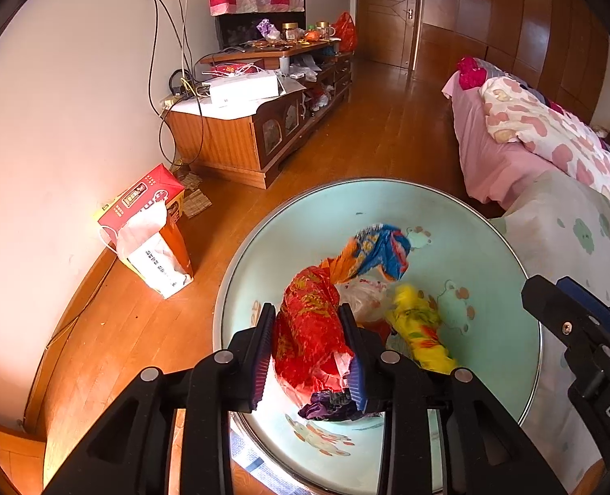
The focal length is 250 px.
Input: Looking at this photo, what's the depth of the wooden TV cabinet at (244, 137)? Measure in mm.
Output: Around 869mm
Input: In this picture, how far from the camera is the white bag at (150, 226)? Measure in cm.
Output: Around 67.2cm
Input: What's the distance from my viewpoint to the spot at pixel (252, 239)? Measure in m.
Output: Around 0.156m
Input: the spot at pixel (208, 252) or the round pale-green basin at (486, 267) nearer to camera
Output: The round pale-green basin at (486, 267)
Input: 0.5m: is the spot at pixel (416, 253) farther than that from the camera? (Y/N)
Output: N
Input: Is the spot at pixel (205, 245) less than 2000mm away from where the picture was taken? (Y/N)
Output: Y
